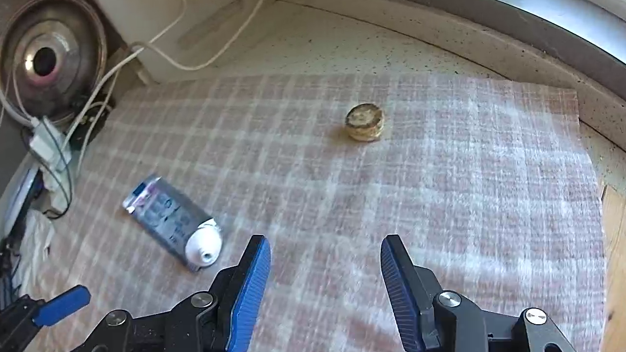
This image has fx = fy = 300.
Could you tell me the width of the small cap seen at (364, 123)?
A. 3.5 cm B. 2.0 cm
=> A
